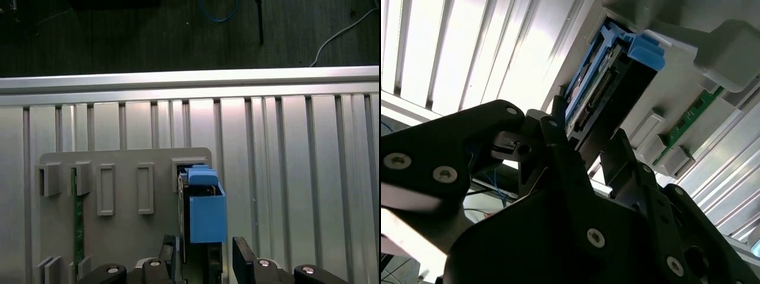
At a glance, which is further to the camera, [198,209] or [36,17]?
[36,17]

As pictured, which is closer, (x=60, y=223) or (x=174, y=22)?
(x=60, y=223)

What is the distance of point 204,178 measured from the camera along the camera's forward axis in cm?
12.8

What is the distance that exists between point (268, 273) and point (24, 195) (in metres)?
0.30

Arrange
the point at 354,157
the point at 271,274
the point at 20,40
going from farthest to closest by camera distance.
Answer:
1. the point at 20,40
2. the point at 354,157
3. the point at 271,274

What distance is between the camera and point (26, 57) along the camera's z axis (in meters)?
1.09

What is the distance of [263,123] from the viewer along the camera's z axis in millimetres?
299

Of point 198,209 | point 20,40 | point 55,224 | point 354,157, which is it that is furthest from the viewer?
point 20,40

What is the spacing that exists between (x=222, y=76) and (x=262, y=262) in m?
0.23

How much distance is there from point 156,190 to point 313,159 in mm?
202

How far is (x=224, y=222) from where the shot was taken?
13.4 cm

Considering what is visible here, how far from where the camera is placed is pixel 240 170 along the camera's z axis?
293 mm

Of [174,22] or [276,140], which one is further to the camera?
[174,22]

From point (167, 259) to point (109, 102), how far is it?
0.741 feet

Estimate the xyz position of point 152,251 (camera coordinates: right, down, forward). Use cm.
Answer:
(-4.4, 12.7, 27.7)

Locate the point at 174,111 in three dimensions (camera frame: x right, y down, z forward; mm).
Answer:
(-19, -42, 293)

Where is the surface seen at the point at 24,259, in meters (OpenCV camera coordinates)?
(-0.198, 0.138, 0.278)

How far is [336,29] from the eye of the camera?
1.17 meters

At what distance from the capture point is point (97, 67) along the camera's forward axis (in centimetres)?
109.5

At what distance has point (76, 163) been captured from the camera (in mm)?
274

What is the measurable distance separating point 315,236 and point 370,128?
15.7 centimetres

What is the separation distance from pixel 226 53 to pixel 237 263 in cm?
113.0

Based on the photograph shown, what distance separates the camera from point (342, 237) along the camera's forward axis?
0.29 m
